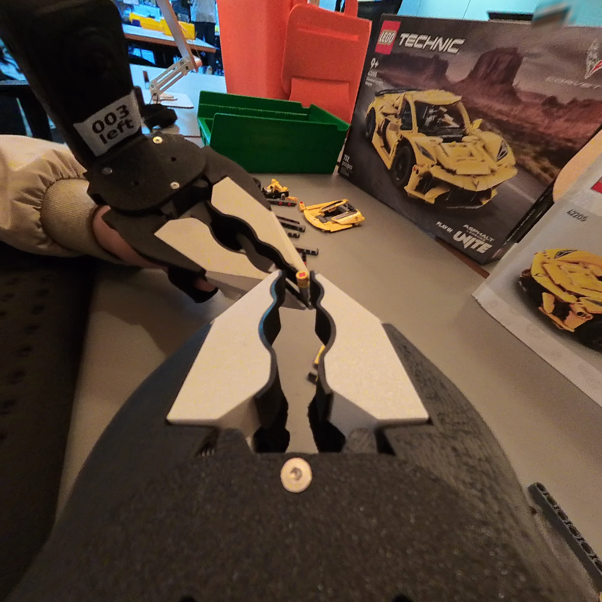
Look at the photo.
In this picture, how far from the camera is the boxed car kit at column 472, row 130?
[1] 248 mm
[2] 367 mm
2
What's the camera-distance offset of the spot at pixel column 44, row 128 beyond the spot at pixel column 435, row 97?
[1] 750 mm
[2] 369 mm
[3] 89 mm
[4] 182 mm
2
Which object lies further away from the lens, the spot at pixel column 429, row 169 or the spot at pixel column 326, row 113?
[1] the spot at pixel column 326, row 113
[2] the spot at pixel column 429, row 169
1
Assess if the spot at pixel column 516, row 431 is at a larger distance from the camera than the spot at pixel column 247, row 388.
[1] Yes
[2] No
1
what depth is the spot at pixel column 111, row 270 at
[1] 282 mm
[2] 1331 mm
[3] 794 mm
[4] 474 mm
1
